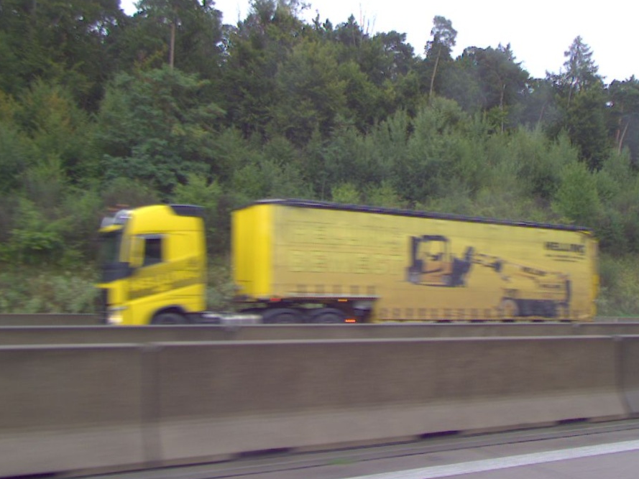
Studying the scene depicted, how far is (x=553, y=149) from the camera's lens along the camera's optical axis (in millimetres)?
70941

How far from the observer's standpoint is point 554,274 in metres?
24.3

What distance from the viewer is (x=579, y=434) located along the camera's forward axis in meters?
7.47

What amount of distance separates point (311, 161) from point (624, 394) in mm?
52100

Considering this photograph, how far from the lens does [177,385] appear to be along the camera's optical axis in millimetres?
6221

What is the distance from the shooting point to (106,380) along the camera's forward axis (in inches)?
235

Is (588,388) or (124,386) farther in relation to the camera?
(588,388)

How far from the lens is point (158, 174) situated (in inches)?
1665

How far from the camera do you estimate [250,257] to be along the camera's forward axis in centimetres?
1907

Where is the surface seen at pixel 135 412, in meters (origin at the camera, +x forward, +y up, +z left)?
(6.02, -1.42, 1.56)

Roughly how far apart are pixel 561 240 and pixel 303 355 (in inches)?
777

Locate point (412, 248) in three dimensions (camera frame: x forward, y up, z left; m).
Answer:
(21.48, -0.24, -2.84)

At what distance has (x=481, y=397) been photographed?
7.72 m

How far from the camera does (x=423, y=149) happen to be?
193 feet

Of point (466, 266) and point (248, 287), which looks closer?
point (248, 287)

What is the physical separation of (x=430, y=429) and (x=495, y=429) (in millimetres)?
804

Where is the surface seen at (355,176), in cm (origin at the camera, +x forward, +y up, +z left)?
(5763, 487, -292)

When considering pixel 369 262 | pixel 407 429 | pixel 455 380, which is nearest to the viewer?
pixel 407 429

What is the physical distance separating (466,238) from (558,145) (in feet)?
187

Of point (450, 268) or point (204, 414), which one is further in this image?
point (450, 268)

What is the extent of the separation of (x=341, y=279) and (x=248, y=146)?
3978 cm

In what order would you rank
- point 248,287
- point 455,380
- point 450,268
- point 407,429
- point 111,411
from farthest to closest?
point 450,268, point 248,287, point 455,380, point 407,429, point 111,411

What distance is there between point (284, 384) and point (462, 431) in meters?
2.14
